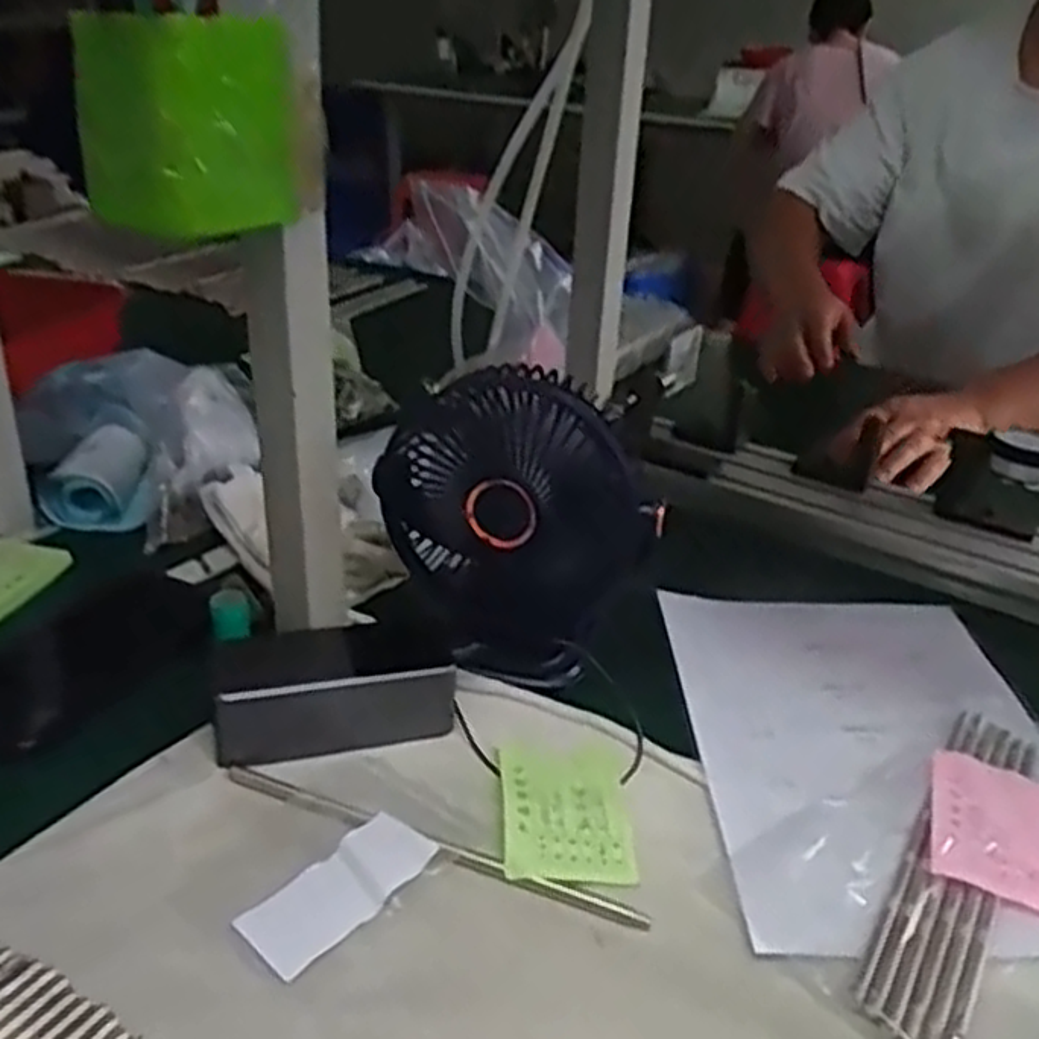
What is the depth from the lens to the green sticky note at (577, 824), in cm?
52.3
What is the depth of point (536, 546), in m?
0.557
